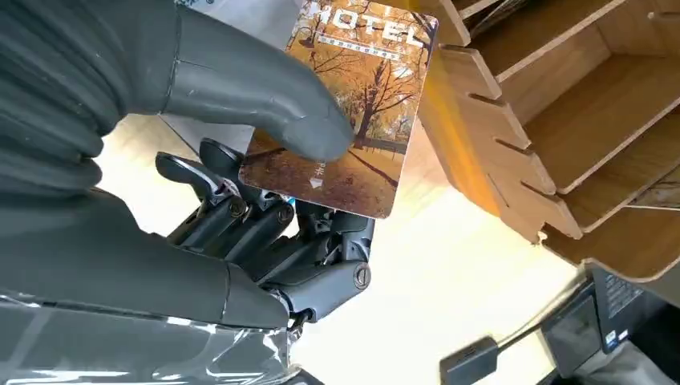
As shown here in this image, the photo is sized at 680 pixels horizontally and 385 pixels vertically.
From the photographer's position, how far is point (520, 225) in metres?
0.21

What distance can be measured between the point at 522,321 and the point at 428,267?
0.18 m

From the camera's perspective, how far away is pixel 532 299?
406mm

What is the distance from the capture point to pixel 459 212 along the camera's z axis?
31.8 cm

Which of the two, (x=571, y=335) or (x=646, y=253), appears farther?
(x=571, y=335)

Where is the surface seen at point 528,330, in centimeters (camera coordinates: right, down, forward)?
(23.1, 16.7, 42.3)

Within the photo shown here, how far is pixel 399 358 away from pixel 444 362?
0.06m

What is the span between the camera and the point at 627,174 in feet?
0.56

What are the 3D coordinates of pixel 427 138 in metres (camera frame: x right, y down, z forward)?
(0.068, -0.045, 0.272)

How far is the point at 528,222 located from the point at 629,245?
4.6 centimetres

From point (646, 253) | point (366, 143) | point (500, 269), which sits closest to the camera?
point (366, 143)

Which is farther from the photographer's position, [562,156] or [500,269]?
[500,269]

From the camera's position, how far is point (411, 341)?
0.36m

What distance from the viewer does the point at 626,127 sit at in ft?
0.54

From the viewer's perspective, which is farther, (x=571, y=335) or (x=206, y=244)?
(x=571, y=335)

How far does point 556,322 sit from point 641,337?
0.811 ft

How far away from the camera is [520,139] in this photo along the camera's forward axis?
153 millimetres

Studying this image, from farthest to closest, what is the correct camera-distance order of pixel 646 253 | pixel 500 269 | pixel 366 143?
pixel 500 269, pixel 646 253, pixel 366 143

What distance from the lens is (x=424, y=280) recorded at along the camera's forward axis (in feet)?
1.10

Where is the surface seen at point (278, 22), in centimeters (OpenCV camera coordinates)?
(-3.7, -10.5, 20.9)

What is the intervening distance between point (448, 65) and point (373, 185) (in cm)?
8.4

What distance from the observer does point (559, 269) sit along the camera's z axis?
1.318 ft

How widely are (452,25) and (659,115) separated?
0.11m
